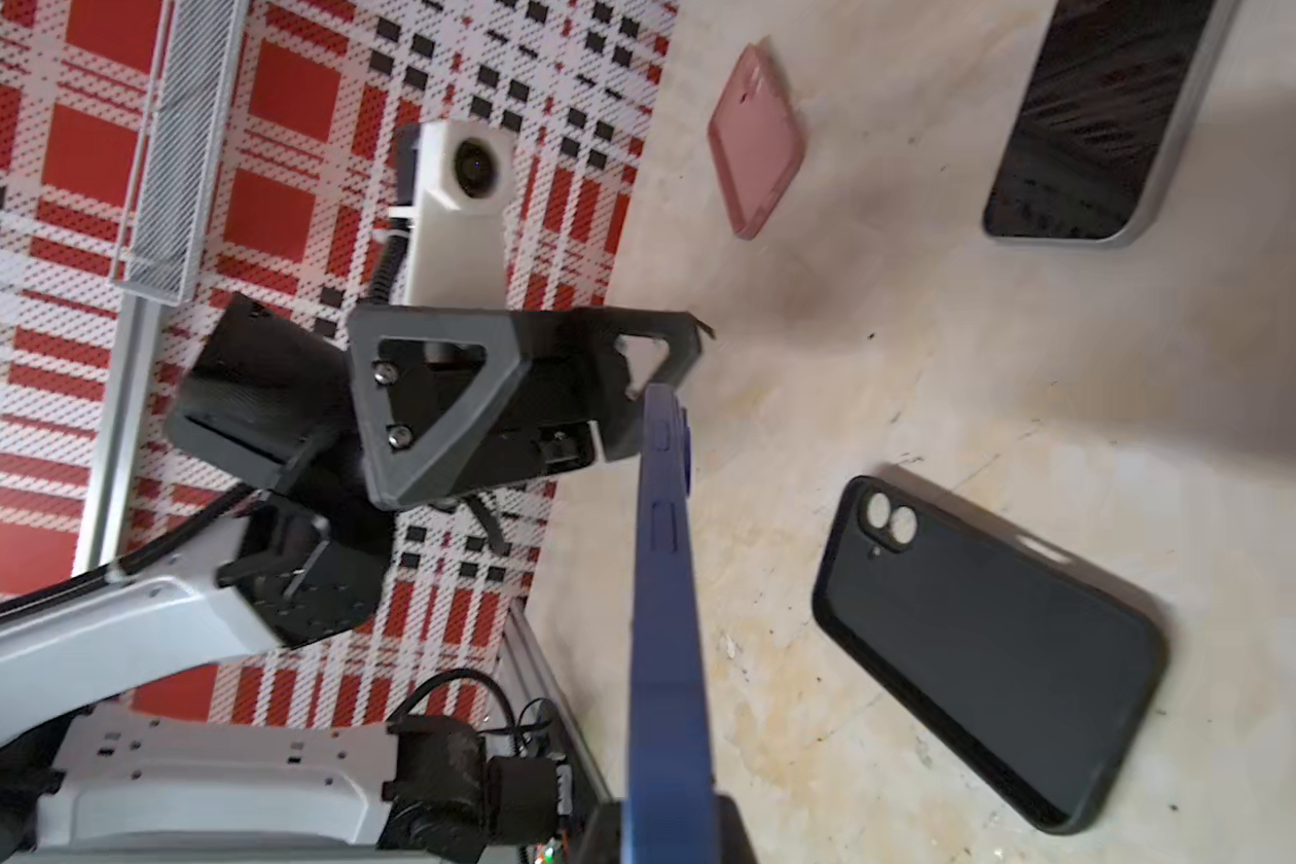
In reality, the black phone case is 7.5 centimetres wide.
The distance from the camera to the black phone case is 26.8 centimetres.
